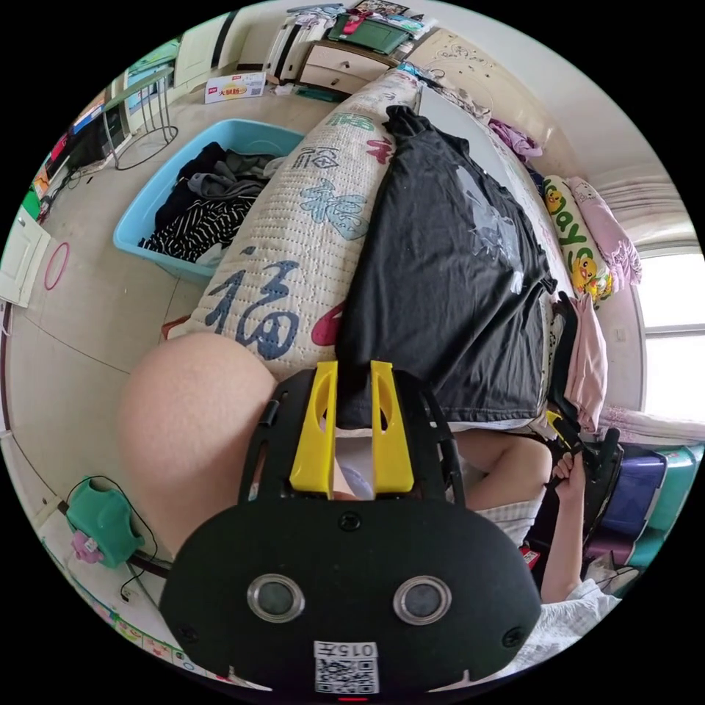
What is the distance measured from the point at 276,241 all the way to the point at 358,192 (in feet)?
0.436

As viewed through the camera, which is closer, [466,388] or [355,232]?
[355,232]

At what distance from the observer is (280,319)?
170 mm

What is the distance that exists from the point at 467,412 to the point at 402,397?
0.232 m

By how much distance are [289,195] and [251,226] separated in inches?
2.25

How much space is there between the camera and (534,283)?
0.368 meters

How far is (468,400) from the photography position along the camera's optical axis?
265 mm

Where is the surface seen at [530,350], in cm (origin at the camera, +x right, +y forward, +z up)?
(38.2, 35.2, 2.1)

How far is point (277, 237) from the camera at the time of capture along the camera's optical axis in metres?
0.175

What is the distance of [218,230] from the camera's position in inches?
15.28

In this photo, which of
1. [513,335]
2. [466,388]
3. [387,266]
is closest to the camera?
[387,266]

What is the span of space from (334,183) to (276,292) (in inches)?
6.70

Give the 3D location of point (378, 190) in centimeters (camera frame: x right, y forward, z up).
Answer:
(3.1, 22.3, 23.1)

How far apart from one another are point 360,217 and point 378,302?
114mm

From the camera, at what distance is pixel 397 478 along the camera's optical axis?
0.062 metres

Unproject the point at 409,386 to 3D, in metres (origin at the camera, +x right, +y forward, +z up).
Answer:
(0.027, 0.101, -0.013)

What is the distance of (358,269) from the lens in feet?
0.651

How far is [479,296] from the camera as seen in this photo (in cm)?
27.3

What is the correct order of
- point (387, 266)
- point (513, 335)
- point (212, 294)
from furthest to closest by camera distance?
point (513, 335) → point (387, 266) → point (212, 294)

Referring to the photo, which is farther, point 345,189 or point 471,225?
point 471,225

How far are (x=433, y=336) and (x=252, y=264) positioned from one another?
0.208 m

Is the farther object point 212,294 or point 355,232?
point 355,232

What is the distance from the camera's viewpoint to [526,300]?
35.4 centimetres
